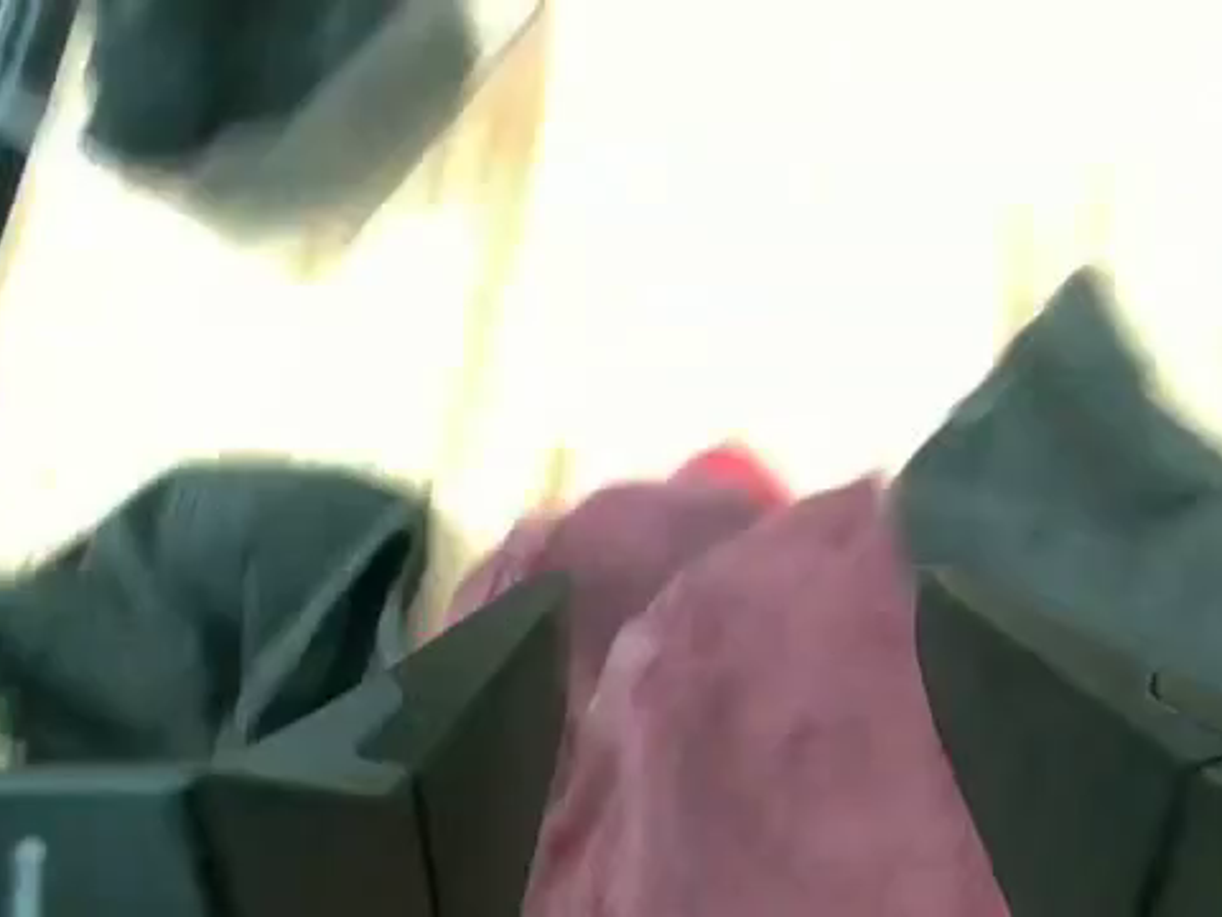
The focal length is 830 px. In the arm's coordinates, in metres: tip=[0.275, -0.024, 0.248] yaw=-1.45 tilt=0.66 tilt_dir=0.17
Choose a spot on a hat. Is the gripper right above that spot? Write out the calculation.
Hat: pixel (719, 689)
Going straight down, the gripper lands at: (728, 678)
Offset right in the image ≈ -0.002 m
Offset up in the image ≈ -0.003 m
Image right, in the arm's axes = (cos(yaw), sin(yaw)) = (cos(-1.45), sin(-1.45)) = (0.121, -0.993)
Image up, in the arm's axes = (-sin(yaw), cos(yaw)) = (0.993, 0.121)
Move = offset right · image right + offset up · image up = -0.002 · (0.121, -0.993) + (-0.003) · (0.993, 0.121) = (-0.003, 0.002) m
Goal = tip + move = (0.275, -0.024) + (-0.003, 0.002) = (0.272, -0.022) m
Distance to move = √((-0.003)² + 0.002²) = 0.004 m
Lined up (within 0.02 m)? 0.004 < 0.02, so yes
